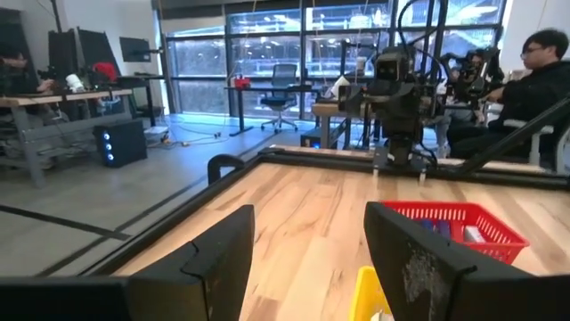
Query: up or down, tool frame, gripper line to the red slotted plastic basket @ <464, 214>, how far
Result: Down: 16.6 centimeters
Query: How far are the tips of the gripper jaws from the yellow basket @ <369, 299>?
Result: 21.3 centimeters
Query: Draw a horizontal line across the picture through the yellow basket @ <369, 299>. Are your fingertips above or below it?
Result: Above
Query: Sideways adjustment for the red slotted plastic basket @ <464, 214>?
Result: Right: 25.8 centimeters
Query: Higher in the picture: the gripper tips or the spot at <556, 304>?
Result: The gripper tips
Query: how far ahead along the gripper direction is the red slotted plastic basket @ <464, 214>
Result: 28.6 centimeters
